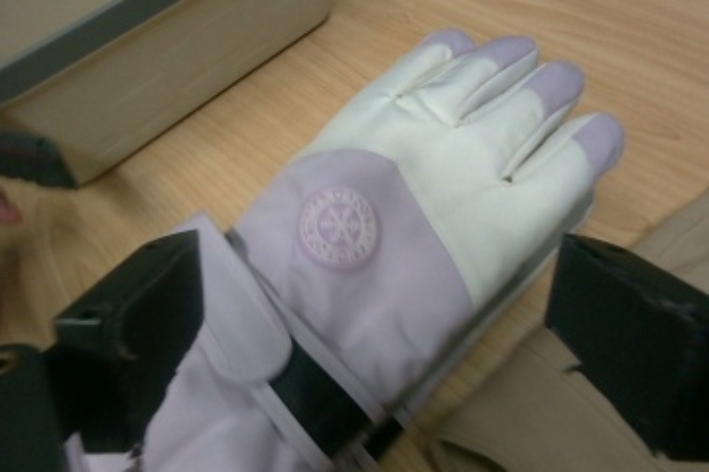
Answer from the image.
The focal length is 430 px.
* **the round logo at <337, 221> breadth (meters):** 0.03
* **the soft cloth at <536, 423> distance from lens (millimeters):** 167
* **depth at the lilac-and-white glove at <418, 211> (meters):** 0.15
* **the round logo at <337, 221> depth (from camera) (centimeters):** 14
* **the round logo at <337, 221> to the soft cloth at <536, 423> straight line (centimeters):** 11
